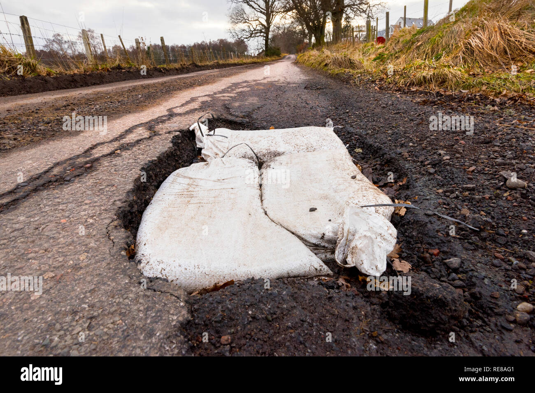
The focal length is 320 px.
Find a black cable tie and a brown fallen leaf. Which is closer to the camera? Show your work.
Black cable tie: pixel (248, 146), depth ≈ 112.3 cm
Brown fallen leaf: pixel (213, 288), depth ≈ 66.0 cm
Depths: 66.0 < 112.3
Answer: brown fallen leaf
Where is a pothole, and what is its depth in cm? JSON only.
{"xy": [302, 291], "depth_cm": 62.2}
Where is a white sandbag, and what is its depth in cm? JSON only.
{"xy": [216, 230], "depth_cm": 75.3}
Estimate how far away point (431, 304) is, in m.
0.593
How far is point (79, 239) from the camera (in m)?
0.693
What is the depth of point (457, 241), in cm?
71.5
